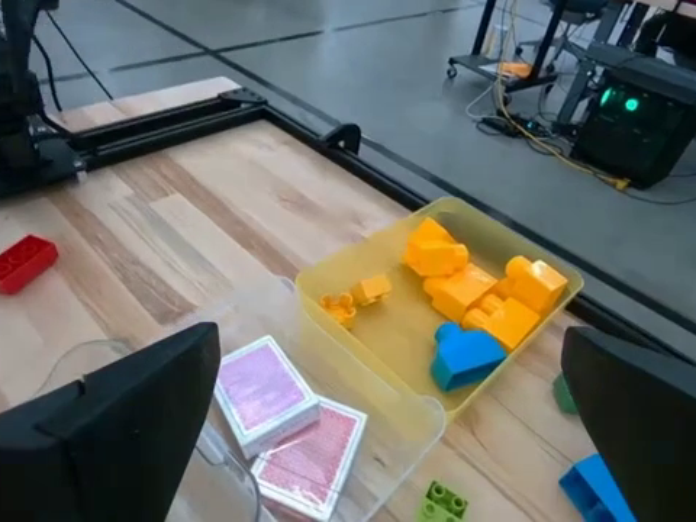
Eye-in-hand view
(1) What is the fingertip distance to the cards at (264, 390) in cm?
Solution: It measures 29.3 centimetres.
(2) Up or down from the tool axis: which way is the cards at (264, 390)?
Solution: Shift down.
